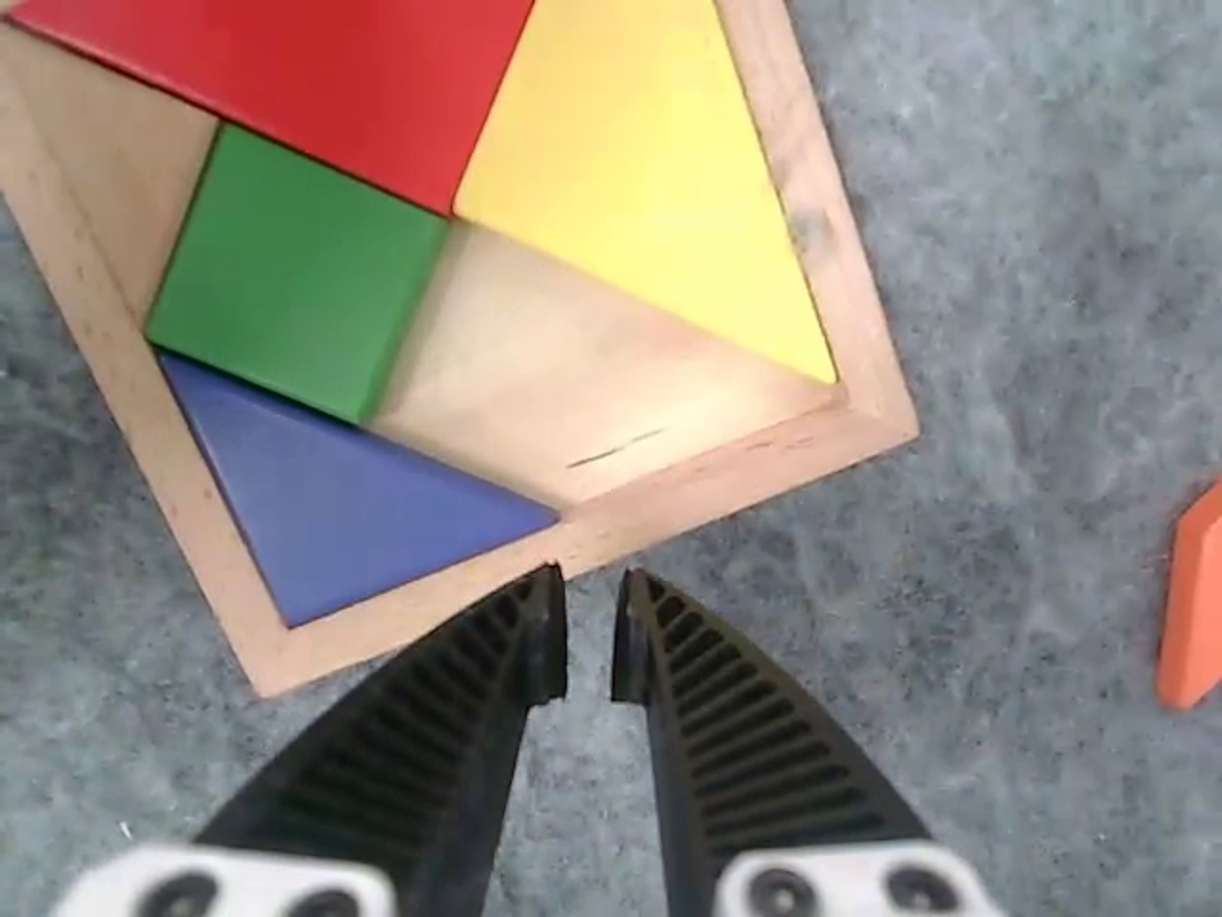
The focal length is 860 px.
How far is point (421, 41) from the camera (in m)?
0.130
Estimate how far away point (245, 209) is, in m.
0.132
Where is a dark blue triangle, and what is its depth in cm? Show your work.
Position in the image: (344, 509)
Endpoints: (282, 617), (360, 430)
Size in the image = √((360 − 282)² + (617 − 430)²) = 203 px
Real size ≈ 3.4 cm
Depth = focal length × real size ÷ size in the image = 860 × 3.4 ÷ 203 = 14.4 cm
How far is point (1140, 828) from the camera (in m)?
0.173
